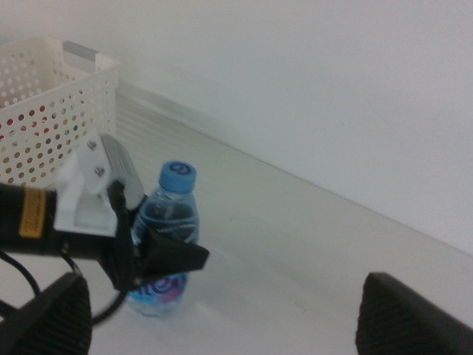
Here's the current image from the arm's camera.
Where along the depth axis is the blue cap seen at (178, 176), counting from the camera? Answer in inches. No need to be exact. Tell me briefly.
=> From the viewpoint of this photo, the blue cap seen at (178, 176) is 15in away.
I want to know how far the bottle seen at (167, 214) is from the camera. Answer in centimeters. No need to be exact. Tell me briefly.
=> From the lens, the bottle seen at (167, 214) is about 39cm away.
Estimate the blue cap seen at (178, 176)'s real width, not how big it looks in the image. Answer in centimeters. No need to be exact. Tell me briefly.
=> The span of the blue cap seen at (178, 176) from edge to edge is 3cm.
